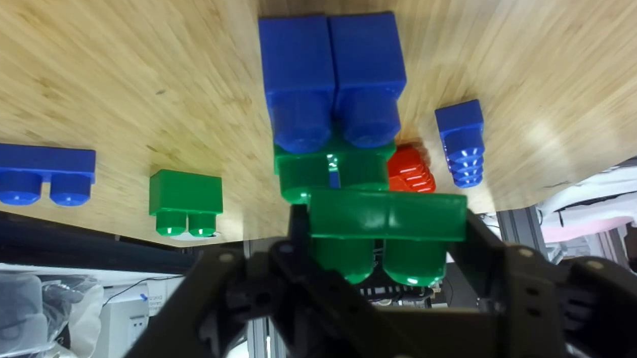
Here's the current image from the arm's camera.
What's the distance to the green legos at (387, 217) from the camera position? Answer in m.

0.141

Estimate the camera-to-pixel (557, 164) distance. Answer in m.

0.462

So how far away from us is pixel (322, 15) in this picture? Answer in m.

0.167

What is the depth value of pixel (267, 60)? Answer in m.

0.159

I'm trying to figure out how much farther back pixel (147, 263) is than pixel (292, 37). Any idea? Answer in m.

0.764

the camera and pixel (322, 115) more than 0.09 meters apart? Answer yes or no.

yes

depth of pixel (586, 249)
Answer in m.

1.869

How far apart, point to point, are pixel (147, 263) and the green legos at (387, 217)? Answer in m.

0.929

